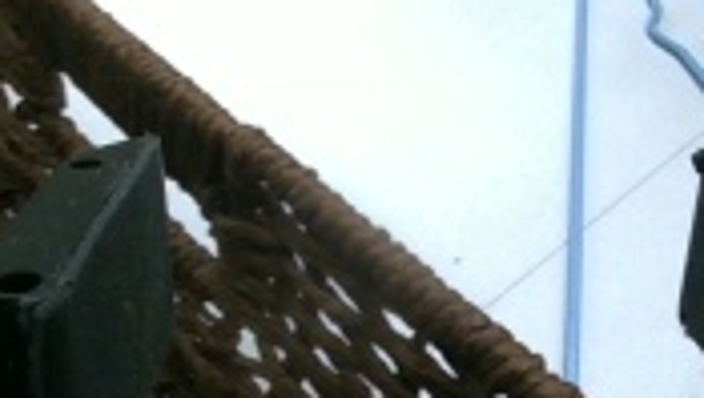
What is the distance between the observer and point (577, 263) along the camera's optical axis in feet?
1.060

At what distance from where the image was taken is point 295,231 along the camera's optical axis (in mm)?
181

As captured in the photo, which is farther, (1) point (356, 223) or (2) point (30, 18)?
(2) point (30, 18)

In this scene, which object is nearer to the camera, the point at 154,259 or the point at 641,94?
the point at 154,259

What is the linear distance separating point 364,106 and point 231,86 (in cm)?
5.6

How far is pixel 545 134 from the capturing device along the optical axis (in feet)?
1.230

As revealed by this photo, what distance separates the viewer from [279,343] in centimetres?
20.3

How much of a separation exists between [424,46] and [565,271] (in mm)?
140

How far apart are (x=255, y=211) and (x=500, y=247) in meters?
0.157

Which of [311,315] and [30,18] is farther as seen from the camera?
[30,18]

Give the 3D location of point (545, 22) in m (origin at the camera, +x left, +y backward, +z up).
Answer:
(-0.095, -0.436, 0.086)

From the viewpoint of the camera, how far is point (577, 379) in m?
0.286

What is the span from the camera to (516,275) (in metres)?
0.316

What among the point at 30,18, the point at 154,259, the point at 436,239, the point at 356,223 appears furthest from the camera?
the point at 436,239

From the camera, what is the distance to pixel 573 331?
30.0 centimetres

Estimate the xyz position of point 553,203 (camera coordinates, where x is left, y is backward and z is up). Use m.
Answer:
(-0.080, -0.346, -0.002)

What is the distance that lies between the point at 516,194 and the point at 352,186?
0.066 m

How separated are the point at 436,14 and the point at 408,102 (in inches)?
2.81

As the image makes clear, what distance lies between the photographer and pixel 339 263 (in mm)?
175

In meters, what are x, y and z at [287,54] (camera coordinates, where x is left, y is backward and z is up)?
(0.028, -0.395, 0.063)

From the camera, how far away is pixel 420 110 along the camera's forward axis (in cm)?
37.8

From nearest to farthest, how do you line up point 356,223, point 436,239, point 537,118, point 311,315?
point 356,223, point 311,315, point 436,239, point 537,118
